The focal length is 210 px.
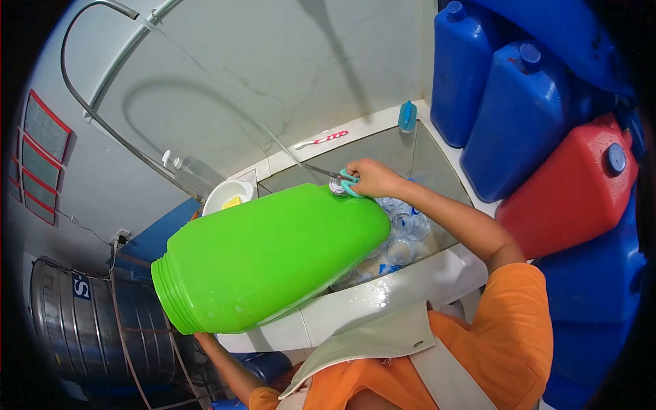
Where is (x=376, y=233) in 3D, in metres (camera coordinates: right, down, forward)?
(0.081, 0.054, 0.381)

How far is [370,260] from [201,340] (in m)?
0.740

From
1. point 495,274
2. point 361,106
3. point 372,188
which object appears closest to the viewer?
point 495,274

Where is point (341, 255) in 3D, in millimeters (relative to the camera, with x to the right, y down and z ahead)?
(14, 80, 324)

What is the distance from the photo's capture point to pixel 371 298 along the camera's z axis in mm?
462

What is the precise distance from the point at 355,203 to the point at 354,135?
0.353 metres

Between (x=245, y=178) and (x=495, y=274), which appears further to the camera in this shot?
(x=245, y=178)

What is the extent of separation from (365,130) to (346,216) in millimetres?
409

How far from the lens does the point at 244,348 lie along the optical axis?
0.496m

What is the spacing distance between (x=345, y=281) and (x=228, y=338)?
0.538m

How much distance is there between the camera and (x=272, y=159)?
0.704 metres

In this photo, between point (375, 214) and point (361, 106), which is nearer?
point (375, 214)

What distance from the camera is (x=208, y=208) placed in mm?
622

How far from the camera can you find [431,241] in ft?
2.823

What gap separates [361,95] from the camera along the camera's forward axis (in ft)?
1.984

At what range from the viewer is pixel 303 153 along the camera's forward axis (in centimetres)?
67.7

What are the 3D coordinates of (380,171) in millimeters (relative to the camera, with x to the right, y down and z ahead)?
(78, -55, 339)

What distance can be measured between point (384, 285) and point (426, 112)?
0.560 m

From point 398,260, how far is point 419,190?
2.030ft

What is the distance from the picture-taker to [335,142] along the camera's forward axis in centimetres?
65.7

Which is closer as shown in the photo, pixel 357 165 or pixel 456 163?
pixel 357 165

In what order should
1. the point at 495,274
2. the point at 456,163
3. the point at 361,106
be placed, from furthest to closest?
the point at 361,106
the point at 456,163
the point at 495,274

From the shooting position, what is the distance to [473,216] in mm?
272
